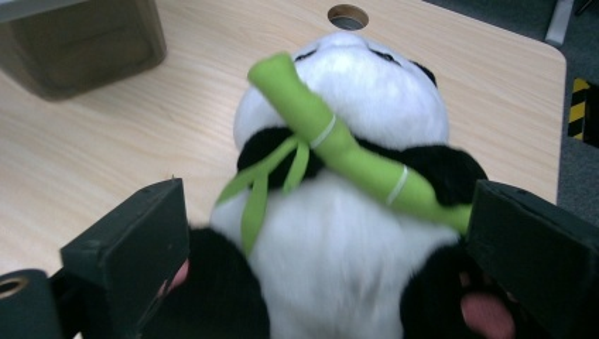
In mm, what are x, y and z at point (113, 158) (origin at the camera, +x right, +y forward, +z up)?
(-153, 253, 10)

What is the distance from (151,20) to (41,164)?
15.1 centimetres

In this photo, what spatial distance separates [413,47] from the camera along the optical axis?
0.35 metres

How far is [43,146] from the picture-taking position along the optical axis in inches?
10.02

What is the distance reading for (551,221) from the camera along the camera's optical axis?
0.06 m

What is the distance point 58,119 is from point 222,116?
5.61 inches

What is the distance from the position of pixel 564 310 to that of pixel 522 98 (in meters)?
0.33

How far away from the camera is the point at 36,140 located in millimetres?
256

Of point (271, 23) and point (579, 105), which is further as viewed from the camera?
point (579, 105)

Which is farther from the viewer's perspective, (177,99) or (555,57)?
(555,57)

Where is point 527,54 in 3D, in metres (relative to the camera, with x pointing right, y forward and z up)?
(0.269, 0.357, 0.136)

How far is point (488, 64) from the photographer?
34.3cm

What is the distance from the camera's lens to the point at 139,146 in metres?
0.26

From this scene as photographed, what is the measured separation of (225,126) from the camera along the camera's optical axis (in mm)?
276

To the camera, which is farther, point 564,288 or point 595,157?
point 595,157

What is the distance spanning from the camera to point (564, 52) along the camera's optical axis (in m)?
1.36

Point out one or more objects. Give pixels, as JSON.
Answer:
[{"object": "plush panda", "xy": [339, 212]}, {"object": "green fabric bamboo stalk", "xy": [339, 146]}]

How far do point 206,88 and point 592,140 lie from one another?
1428 millimetres
